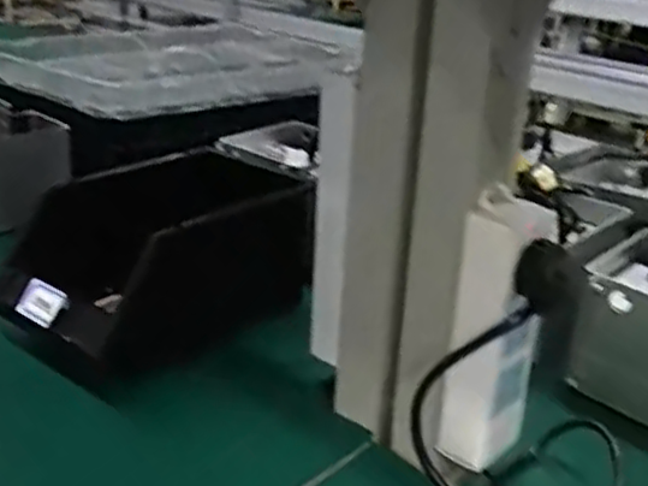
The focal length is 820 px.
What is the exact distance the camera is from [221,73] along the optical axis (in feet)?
3.288

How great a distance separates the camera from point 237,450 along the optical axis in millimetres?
558

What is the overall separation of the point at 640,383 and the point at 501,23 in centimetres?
30.9

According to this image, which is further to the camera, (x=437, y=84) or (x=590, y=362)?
(x=590, y=362)

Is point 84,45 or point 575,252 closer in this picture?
point 575,252

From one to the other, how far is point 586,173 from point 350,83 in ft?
1.497

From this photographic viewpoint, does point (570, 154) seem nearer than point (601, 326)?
No

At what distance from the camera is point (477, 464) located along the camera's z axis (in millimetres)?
519

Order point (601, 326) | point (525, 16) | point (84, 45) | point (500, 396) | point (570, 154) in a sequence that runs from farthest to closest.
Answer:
point (84, 45), point (570, 154), point (601, 326), point (500, 396), point (525, 16)

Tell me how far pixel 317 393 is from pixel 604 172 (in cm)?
45.1

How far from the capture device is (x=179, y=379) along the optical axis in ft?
2.064

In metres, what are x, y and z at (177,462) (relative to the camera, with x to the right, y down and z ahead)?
(-0.099, 0.147, 0.549)

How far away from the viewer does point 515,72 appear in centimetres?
47.0

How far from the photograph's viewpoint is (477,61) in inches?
17.63

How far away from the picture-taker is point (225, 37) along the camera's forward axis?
1282 mm

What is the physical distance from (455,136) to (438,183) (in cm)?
3.1

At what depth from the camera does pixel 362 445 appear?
57.7cm

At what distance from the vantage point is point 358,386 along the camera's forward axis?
1.928 feet

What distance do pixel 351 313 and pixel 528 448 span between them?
6.14 inches

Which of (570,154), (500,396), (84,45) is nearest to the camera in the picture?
(500,396)

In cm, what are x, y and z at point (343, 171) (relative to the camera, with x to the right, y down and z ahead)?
(1.3, -4.8, 54.6)

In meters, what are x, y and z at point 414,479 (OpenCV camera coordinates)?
(0.062, 0.162, 0.560)

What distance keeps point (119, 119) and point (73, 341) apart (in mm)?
354
